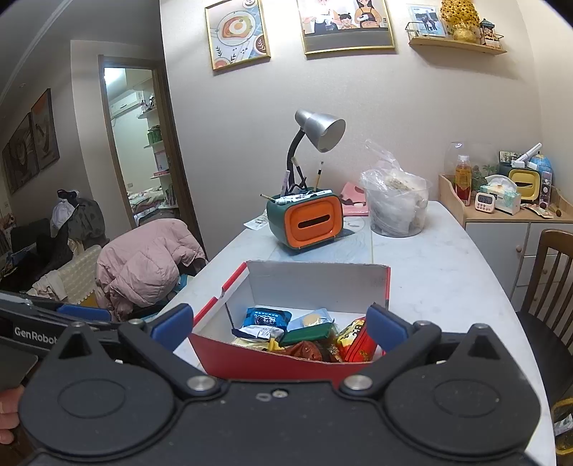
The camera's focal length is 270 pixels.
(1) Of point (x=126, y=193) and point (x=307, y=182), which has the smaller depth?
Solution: Point (x=307, y=182).
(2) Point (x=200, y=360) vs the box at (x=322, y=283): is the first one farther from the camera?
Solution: No.
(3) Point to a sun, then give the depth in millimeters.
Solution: Not in this picture.
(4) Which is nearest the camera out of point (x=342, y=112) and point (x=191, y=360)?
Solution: Point (x=191, y=360).
